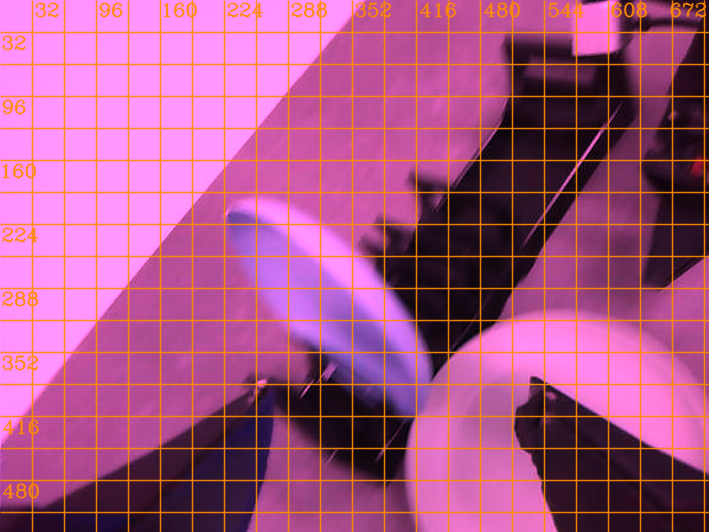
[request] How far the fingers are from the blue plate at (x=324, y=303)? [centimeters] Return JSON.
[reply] {"answer_cm": 33.9}
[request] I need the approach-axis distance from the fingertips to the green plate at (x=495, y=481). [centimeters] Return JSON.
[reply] {"answer_cm": 21.4}
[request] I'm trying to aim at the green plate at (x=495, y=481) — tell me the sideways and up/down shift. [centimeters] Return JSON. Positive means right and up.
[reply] {"right_cm": 6.9, "up_cm": -20.3}
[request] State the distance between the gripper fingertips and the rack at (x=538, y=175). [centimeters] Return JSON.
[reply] {"answer_cm": 42.3}
